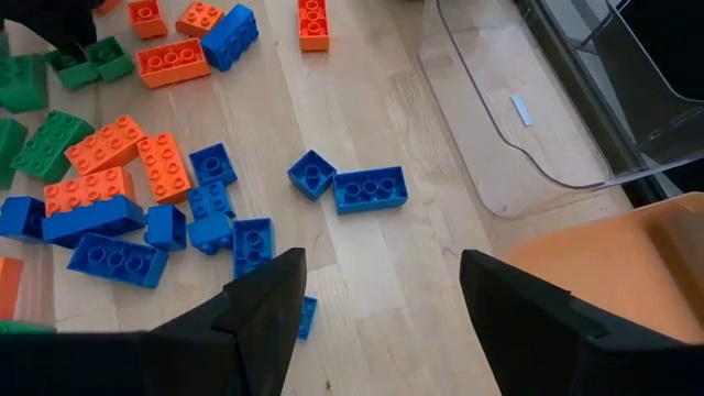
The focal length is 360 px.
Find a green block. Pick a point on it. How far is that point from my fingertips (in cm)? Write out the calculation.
Where the fingertips would meet: pixel (388, 261), depth ≈ 10.9 cm
Green block: pixel (64, 130), depth ≈ 32.4 cm
Forward = object depth − fingertip depth = 32.4 − 10.9 = 21.5 cm
Right of the fingertips ≈ -27.6 cm
Down from the fingertips ≈ -8.3 cm
Straight-line distance = √(forward² + right² + down²) = √(21.5² + (-27.6)² + (-8.3)²) = 36.0 cm
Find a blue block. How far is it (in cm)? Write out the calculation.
Position in the image: (118, 260)
Opposite edges: (113, 279), (122, 240)
Size in the image = √((122 − 113)² + (279 − 240)²) = 40 px
Real size ≈ 3.1 cm
Depth = focal length × real size ÷ size in the image = 360 × 3.1 ÷ 40 = 27.9 cm
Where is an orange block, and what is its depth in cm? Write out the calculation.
Position in the image: (169, 182)
Opposite edges: (148, 175), (182, 164)
Size in the image = √((182 − 148)² + (175 − 164)²) = 36 px
Real size ≈ 3.1 cm
Depth = focal length × real size ÷ size in the image = 360 × 3.1 ÷ 36 = 31.0 cm
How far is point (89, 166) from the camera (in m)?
0.314
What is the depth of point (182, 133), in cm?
35.2
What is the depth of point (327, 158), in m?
0.353
